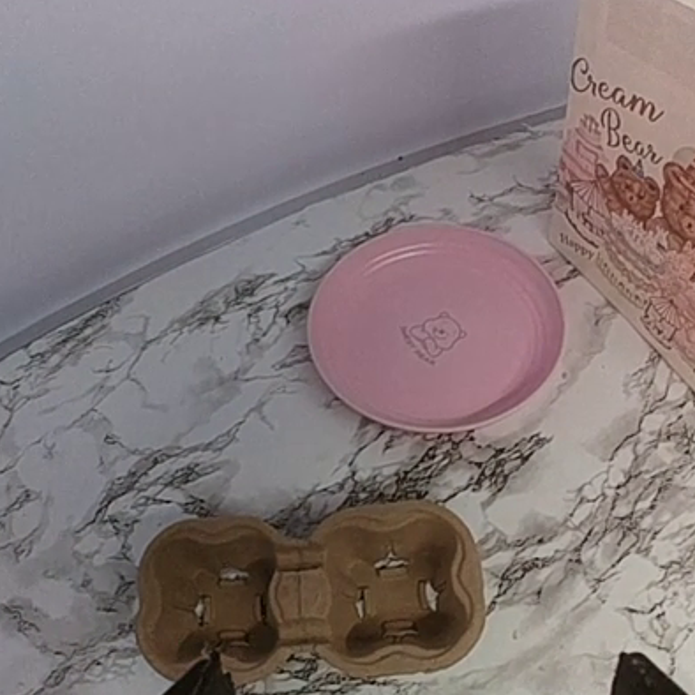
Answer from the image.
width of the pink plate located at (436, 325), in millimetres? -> Around 197mm
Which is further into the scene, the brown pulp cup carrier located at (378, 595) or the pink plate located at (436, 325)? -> The pink plate
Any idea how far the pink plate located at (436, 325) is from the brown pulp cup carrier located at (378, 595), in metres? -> Around 0.215m
